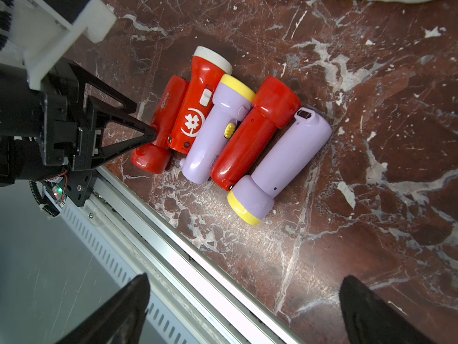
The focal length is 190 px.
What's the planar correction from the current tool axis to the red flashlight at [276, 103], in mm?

32 to the right, 60 up

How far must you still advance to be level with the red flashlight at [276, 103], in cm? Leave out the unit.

13.5

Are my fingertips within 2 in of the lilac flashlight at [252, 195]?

No.

